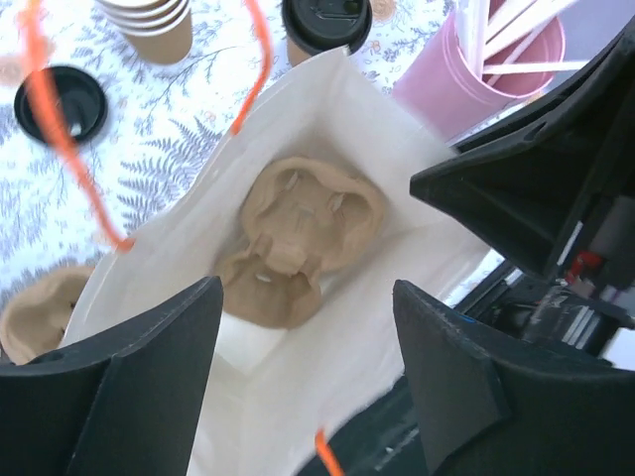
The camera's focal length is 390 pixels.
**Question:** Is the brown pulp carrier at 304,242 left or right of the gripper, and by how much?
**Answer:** 0.005 m to the left to line up with the brown pulp carrier at 304,242.

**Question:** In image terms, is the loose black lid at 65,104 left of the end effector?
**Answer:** yes

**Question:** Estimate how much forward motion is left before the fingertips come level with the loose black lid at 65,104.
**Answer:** 0.295 m.

